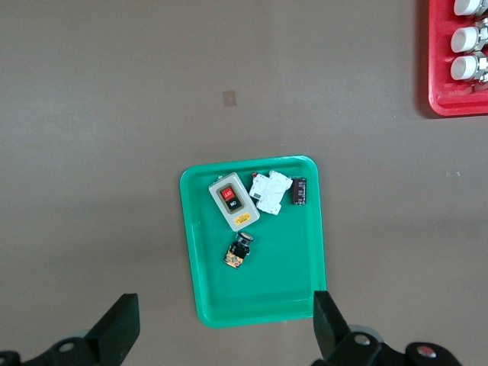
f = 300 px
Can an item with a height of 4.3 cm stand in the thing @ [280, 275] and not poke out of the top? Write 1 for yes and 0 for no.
0
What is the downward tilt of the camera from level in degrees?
83
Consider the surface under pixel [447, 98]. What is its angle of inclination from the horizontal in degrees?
2
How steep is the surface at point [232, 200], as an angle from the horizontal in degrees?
5
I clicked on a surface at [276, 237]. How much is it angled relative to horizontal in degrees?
0
